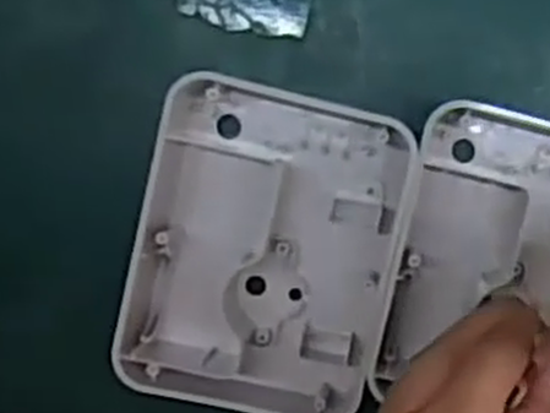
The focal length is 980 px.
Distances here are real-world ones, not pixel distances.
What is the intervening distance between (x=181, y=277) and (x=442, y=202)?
0.115 metres

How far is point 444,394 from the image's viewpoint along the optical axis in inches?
11.65

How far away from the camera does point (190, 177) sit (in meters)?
0.428

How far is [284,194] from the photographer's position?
0.427m

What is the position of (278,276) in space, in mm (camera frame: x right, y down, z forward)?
(2, 30, 432)

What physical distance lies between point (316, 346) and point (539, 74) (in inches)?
6.00

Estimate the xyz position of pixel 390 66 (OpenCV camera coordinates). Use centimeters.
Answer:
(4.9, -6.0, 42.0)

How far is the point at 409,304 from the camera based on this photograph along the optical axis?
417 mm

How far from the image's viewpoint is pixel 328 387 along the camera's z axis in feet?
1.389

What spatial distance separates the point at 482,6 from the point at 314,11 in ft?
0.240

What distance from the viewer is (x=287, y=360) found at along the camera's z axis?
0.426 metres

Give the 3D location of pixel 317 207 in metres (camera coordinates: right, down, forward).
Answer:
(0.019, 0.001, 0.426)

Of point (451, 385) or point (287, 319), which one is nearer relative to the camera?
point (451, 385)

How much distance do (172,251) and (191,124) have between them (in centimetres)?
5.4

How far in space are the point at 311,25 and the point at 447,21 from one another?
59 mm

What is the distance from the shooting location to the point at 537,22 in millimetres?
423

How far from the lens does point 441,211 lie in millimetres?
414

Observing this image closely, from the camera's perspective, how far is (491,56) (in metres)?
0.422

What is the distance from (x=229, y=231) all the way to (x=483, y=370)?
159 mm

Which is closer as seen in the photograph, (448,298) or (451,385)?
(451,385)
